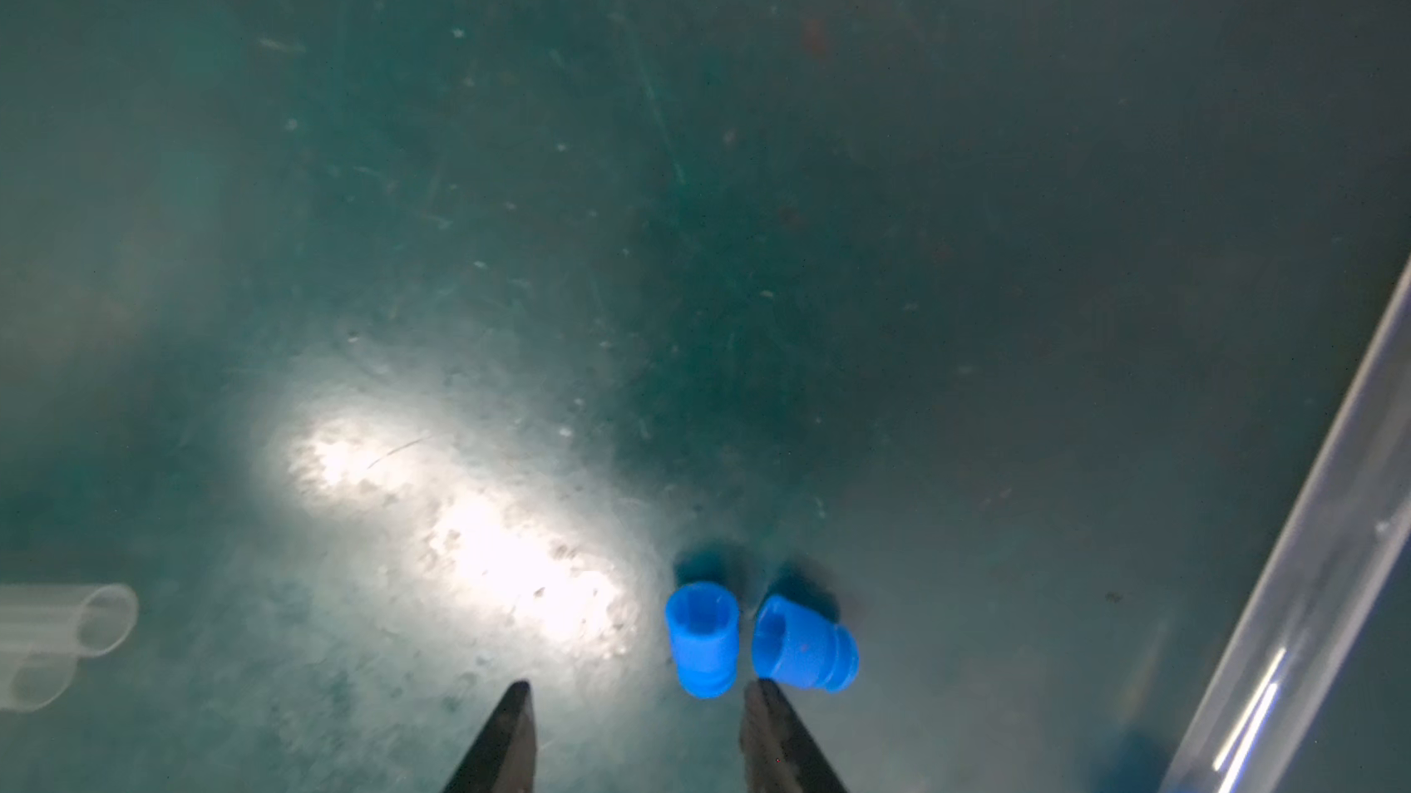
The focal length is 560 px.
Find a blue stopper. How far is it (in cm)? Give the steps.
Pixel: (804, 648)
Edge pixels: (754, 631), (858, 661)
Apparent size = √((858 - 754)² + (661 - 631)²) = 108 px
True size ≈ 2.5 cm
Distance = focal length · true size / apparent size = 560 · 2.5 / 108 = 13.0 cm
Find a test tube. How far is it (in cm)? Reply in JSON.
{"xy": [1280, 687], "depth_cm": 12.5}
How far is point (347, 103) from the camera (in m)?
0.111
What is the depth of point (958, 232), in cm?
10.9
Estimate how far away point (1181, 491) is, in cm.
11.9
